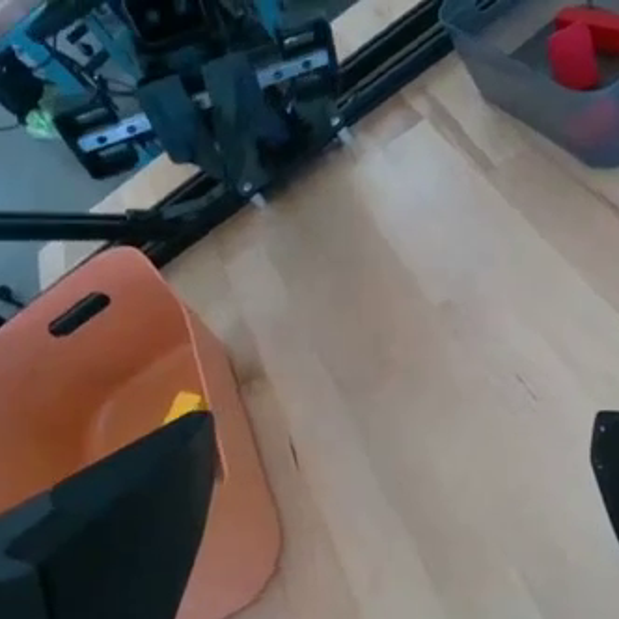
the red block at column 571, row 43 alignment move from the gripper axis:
Right 15.4 cm; up 10.2 cm
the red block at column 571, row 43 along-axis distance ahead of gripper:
40.9 cm
